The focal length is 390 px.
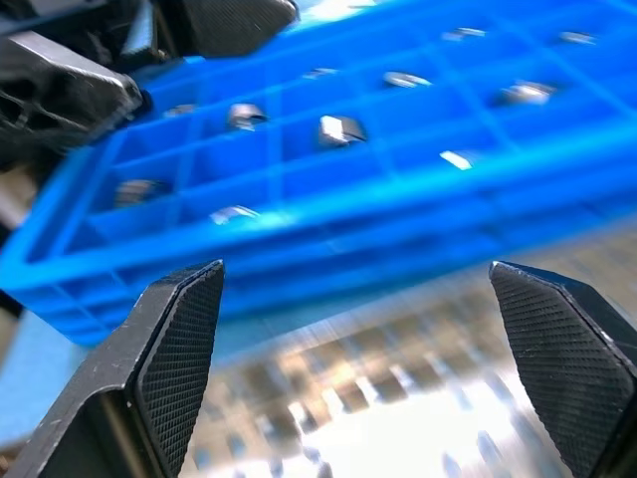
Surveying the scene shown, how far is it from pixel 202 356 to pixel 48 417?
0.031 meters

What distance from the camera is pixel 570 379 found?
71 mm

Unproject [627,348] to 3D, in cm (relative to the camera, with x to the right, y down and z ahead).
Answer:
(5.0, 1.7, 6.2)

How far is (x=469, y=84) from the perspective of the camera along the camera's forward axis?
0.719 ft

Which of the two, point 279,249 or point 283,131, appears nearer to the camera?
point 279,249

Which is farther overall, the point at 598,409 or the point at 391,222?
the point at 391,222

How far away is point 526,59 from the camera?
228 millimetres

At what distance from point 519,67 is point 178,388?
9.73 inches

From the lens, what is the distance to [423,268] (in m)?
0.179

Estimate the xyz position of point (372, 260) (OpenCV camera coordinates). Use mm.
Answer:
(27, 8, 174)

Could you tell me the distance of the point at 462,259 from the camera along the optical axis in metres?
0.178

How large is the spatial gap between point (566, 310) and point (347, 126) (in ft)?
0.541

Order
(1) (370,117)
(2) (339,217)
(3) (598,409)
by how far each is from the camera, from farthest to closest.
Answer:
(1) (370,117)
(2) (339,217)
(3) (598,409)

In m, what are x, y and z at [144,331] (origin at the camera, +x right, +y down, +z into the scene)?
(-0.028, 0.015, 0.066)

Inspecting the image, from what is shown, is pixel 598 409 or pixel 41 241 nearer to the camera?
pixel 598 409

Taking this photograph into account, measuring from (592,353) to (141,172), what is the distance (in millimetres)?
236

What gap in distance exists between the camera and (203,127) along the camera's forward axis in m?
0.265

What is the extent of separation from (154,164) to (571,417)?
231mm

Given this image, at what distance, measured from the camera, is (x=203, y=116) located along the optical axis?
0.880ft

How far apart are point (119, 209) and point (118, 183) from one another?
0.111 feet

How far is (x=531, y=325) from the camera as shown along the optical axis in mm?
84

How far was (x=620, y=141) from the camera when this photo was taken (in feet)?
0.464

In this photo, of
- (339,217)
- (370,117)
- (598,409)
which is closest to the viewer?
(598,409)
